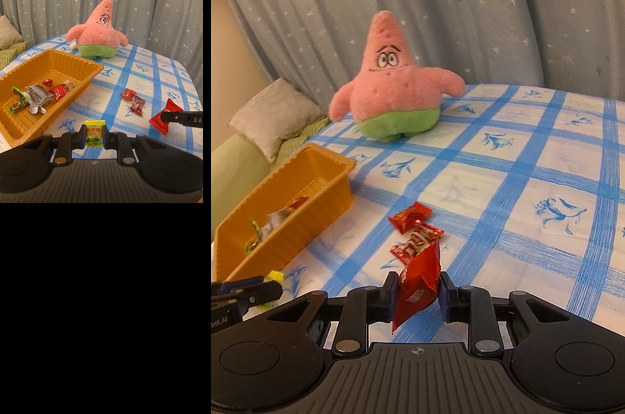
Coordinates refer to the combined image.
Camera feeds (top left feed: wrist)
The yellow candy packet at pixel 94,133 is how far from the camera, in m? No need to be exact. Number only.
0.14
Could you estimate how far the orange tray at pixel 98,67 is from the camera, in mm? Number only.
288
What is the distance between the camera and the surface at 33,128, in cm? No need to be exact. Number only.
15
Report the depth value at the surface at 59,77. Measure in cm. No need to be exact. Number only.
34
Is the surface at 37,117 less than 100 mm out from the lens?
No
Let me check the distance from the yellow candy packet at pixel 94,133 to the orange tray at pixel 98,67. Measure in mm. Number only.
192
